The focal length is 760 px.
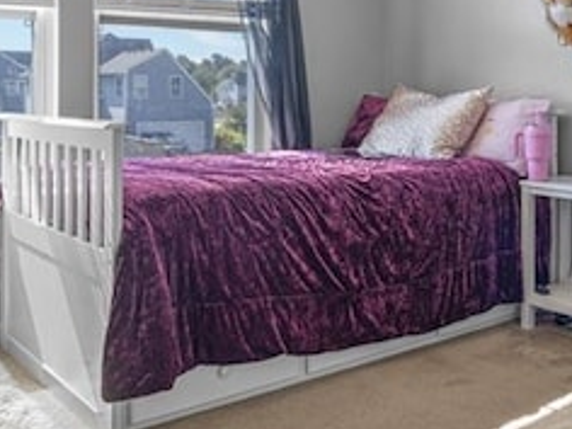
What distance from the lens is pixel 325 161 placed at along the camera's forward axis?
315cm

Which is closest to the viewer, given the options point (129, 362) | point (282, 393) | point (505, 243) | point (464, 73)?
point (129, 362)

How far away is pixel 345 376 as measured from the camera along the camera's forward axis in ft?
9.03

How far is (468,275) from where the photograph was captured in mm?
3012

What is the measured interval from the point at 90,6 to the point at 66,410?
1.66m

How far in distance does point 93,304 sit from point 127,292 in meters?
0.18

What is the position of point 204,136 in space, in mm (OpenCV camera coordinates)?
(-382, -383, 3683)

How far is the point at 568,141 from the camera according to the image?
332cm

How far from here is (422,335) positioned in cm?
299

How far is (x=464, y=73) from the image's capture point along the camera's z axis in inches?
148

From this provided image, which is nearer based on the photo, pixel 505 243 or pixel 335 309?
pixel 335 309

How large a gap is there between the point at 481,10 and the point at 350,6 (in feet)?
2.41

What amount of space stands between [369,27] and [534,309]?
5.78ft

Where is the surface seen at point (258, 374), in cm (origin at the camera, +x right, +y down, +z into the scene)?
(-8, 50, 260)

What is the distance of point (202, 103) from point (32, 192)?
1.14 metres

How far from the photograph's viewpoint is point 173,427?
238cm

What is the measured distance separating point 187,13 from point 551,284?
2.04 meters

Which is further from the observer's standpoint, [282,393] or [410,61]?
[410,61]

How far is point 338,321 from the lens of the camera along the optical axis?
2.66m

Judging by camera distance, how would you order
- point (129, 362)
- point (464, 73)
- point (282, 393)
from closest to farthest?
1. point (129, 362)
2. point (282, 393)
3. point (464, 73)

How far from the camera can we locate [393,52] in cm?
414

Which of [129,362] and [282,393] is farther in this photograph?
[282,393]

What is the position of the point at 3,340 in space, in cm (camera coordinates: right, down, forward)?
(-106, 46, 311)
